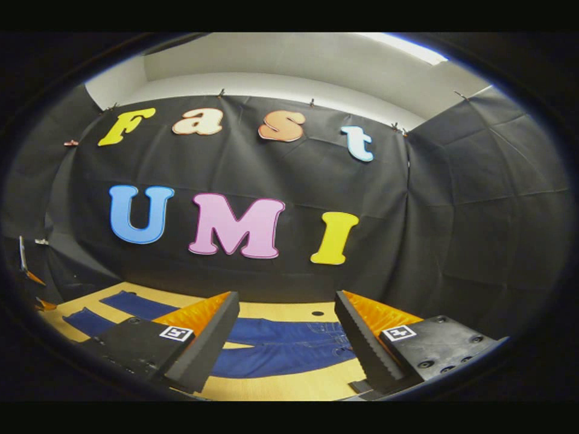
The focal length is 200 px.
please estimate depth for pixel (395, 164)
34.4 inches.

Tell me the distance between pixel (196, 119) and pixel (286, 124).
14.8 inches.

In this image, is pixel (311, 299) over 20 inches away from the camera? Return a boolean.
True

